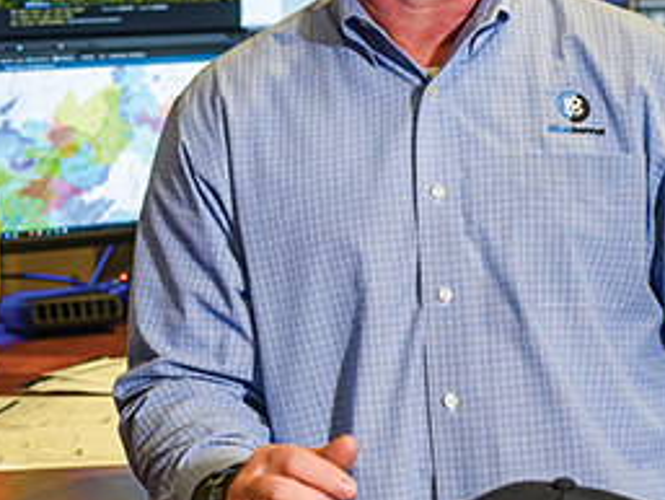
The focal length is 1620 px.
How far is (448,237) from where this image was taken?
1.48 metres

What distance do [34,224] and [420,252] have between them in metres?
1.02

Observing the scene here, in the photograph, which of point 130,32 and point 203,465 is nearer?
point 203,465

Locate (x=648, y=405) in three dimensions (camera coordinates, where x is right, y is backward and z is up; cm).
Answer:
(29, -148, -14)

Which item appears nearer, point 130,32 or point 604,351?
point 604,351

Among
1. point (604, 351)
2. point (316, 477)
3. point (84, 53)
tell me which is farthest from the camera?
point (84, 53)

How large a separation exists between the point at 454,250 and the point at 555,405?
0.17m

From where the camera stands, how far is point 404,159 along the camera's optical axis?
150cm

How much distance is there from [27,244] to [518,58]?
1.06 metres

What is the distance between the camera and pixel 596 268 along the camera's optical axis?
1456mm

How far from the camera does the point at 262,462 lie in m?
1.19

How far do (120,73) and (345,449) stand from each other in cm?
136

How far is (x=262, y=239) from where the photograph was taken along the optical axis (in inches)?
60.1

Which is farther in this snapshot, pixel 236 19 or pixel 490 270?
pixel 236 19

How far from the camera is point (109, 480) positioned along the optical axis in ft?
5.04

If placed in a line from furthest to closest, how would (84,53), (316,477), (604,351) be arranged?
(84,53)
(604,351)
(316,477)

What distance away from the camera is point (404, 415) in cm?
148

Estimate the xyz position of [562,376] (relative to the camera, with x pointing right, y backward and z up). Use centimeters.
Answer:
(21, -144, -11)

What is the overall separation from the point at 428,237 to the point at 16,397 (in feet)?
2.28

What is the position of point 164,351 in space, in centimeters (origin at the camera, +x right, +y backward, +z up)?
(-16, -152, -9)

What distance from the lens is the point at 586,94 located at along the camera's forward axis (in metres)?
1.49

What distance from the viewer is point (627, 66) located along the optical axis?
148 cm

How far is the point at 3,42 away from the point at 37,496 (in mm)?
1017
